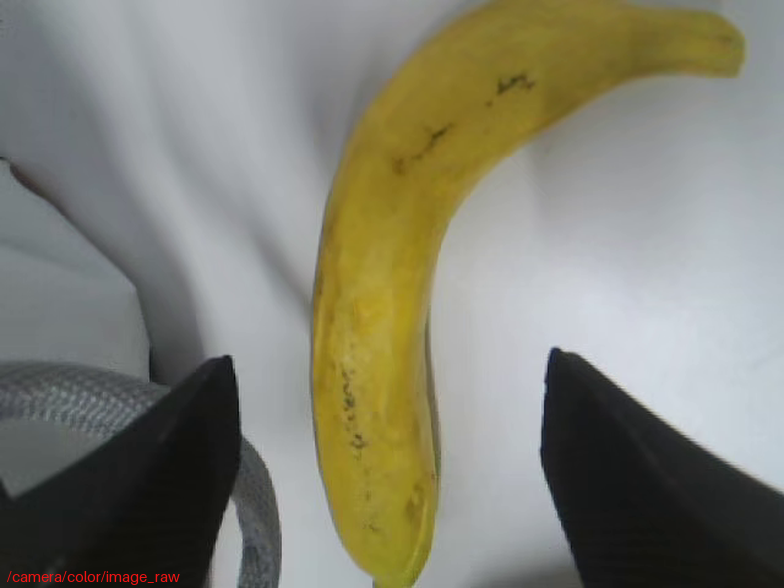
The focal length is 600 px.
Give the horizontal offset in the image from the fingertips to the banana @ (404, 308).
5 mm right
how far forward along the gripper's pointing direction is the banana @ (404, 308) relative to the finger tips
44 mm
